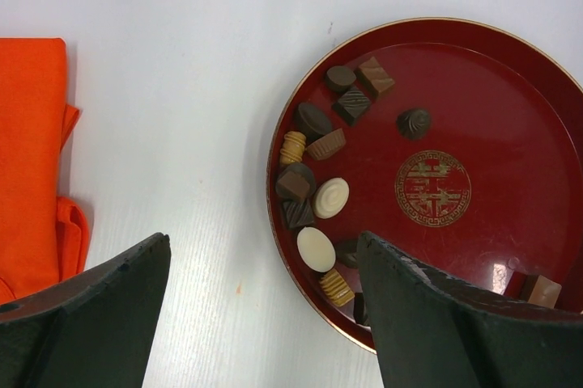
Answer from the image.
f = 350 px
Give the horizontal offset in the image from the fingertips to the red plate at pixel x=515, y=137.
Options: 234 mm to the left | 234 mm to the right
234 mm to the right
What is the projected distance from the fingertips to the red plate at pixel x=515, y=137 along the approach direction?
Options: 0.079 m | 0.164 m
0.164 m
